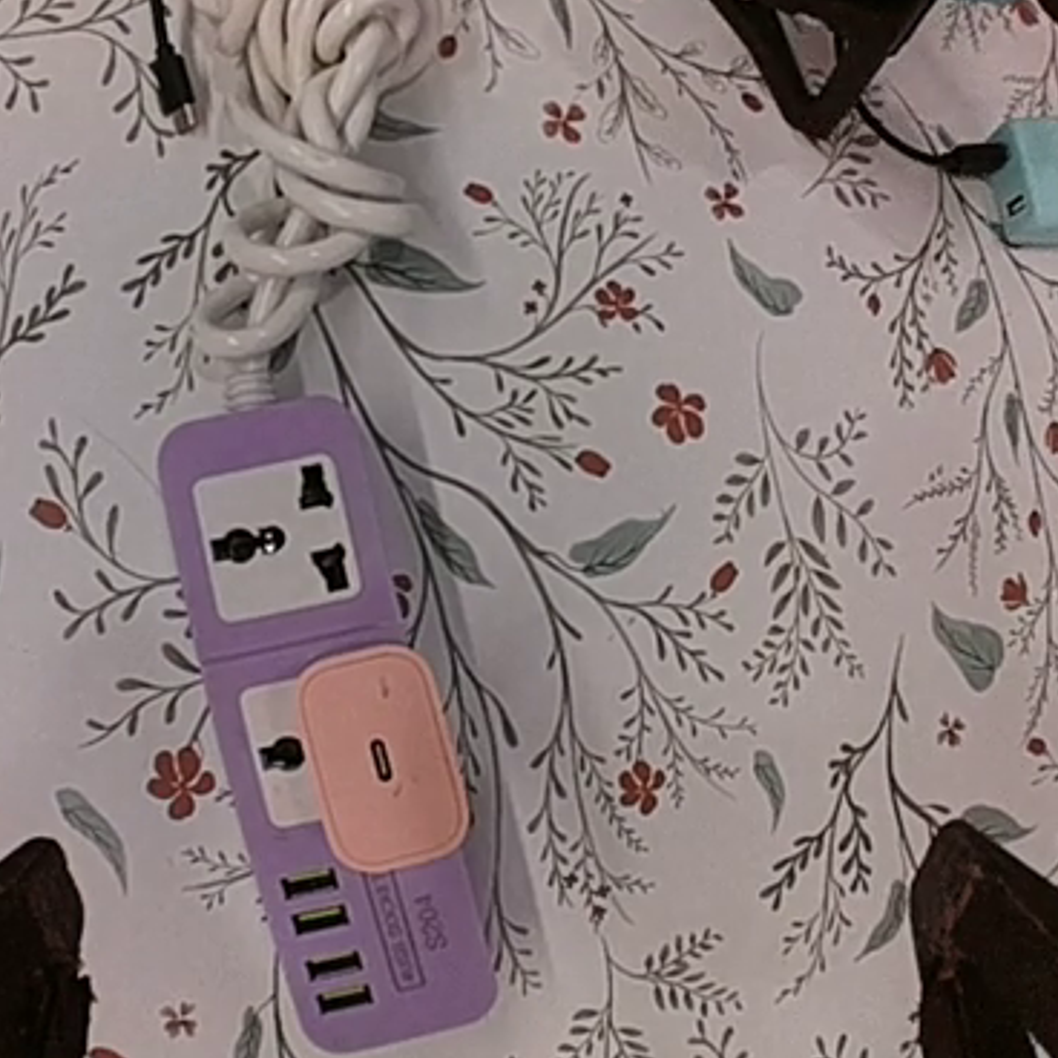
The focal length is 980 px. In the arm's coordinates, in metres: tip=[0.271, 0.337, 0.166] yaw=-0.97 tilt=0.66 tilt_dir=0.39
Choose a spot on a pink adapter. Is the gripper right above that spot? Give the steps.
Pink adapter: pixel (383, 760)
Where the gripper would land: (424, 769)
Gap right in the image: about -0.007 m
Gap up in the image: about 0.001 m
Image right, in the arm's axes = (cos(yaw), sin(yaw)) = (cos(-0.97), sin(-0.97)) = (0.565, -0.825)
Image up, in the arm's axes = (-sin(yaw), cos(yaw)) = (0.825, 0.565)
Move = gap right * image right + gap up * image up = -0.007 * (0.565, -0.825) + 0.001 * (0.825, 0.565) = (-0.003, 0.006) m
Target = tip + move = (0.271, 0.337) + (-0.003, 0.006) = (0.268, 0.343) m
Distance to move = sqrt((-0.003)^2 + 0.006^2) = 0.007 m
Lined up (within 0.02 m)? 0.007 < 0.02, so yes
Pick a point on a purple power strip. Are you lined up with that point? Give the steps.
Purple power strip: pixel (291, 636)
Where the gripper would land: (424, 769)
Gap right in the image: about -0.026 m
Gap up in the image: about 0.024 m
Image right, in the arm's axes = (cos(yaw), sin(yaw)) = (cos(-0.97), sin(-0.97)) = (0.565, -0.825)
Image up, in the arm's axes = (-sin(yaw), cos(yaw)) = (0.825, 0.565)
Move = gap right * image right + gap up * image up = -0.026 * (0.565, -0.825) + 0.024 * (0.825, 0.565) = (0.005, 0.035) m
Target = tip + move = (0.271, 0.337) + (0.005, 0.035) = (0.276, 0.372) m
Distance to move = sqrt(0.005^2 + 0.035^2) = 0.035 m
Lined up (within 0.02 m)? 0.035 >= 0.02, so no
